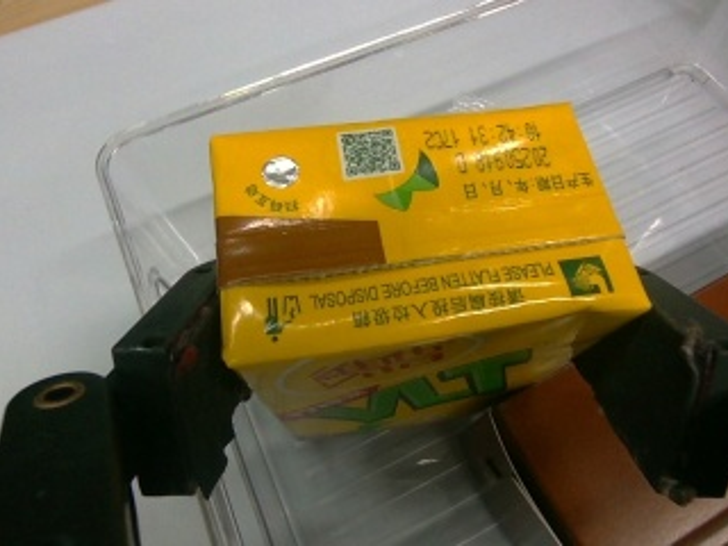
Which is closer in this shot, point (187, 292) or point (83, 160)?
point (187, 292)

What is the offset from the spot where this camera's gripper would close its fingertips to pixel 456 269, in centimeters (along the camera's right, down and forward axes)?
(0.2, -0.3, -4.1)

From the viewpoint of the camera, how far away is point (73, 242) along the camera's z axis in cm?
21.5

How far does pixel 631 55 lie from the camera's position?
0.247 metres

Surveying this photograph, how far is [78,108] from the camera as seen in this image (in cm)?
24.9

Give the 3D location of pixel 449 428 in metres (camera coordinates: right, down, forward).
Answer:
(0.030, 0.055, 0.172)

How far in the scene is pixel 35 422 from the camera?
61 mm

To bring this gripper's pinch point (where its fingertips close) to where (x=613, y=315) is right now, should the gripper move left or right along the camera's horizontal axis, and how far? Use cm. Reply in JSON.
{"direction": "right", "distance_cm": 2.6}

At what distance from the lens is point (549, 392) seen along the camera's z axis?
0.394ft

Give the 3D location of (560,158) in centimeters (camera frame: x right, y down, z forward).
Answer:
(3.1, -1.8, 7.8)

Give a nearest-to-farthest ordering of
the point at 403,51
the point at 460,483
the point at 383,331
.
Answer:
the point at 383,331 → the point at 460,483 → the point at 403,51

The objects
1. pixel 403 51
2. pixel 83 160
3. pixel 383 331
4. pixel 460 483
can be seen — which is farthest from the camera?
pixel 403 51

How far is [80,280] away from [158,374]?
0.548ft

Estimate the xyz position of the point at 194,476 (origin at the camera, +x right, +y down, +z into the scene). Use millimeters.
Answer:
(-25, 30, 72)

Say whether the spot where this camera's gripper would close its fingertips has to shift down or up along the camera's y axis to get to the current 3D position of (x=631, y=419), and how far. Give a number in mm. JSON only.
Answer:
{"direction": "down", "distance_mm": 22}

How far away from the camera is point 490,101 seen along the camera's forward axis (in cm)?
23.8

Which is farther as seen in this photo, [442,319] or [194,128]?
[194,128]

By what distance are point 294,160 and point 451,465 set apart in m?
0.130

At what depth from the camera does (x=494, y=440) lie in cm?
12.0

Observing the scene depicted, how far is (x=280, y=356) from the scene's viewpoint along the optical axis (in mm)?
66

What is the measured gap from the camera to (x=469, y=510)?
16.2cm

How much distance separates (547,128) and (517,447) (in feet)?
0.241

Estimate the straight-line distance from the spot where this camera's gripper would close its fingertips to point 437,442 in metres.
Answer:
0.083

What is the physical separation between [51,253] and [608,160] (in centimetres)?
24.8

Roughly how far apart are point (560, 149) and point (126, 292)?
0.597 feet

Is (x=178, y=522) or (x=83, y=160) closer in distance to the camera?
(x=178, y=522)

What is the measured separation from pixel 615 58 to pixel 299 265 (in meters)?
0.247
